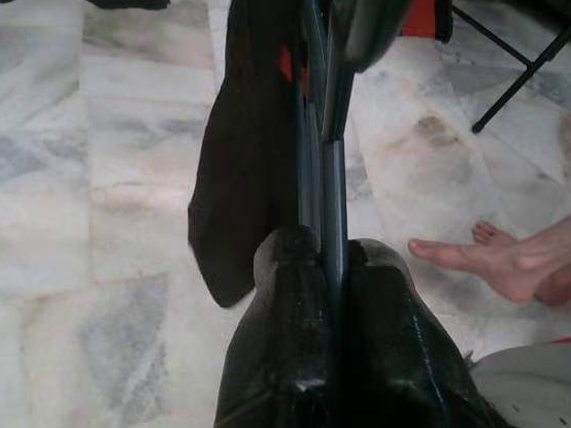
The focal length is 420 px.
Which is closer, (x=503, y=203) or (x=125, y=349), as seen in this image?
(x=125, y=349)

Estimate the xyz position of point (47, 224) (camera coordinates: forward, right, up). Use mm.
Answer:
(807, -458, -20)

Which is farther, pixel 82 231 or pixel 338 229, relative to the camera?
pixel 82 231

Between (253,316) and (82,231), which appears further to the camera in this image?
(82,231)

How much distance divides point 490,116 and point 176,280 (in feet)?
2.909

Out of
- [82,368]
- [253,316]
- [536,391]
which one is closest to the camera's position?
[253,316]

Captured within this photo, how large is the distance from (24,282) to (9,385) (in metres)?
0.173

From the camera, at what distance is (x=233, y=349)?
67 mm

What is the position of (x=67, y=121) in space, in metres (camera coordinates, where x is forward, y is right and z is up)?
(0.902, -0.471, 0.200)

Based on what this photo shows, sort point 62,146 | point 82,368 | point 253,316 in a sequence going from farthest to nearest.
1. point 62,146
2. point 82,368
3. point 253,316

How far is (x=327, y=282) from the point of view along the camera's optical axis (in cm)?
7.5

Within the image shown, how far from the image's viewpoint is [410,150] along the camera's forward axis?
103.3cm

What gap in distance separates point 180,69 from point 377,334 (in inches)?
41.08

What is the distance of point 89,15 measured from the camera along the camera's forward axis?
1034 mm

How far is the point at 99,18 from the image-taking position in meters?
1.034

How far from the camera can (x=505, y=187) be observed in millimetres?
1037

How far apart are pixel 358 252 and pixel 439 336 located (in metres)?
0.022

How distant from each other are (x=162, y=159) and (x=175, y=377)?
44.3cm

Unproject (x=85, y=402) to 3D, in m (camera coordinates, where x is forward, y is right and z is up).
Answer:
(0.709, -0.339, -0.319)

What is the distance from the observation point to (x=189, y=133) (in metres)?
0.936

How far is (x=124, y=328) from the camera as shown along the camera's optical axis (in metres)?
0.763

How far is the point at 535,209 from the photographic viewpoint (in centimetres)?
102.3

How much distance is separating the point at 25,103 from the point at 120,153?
241mm
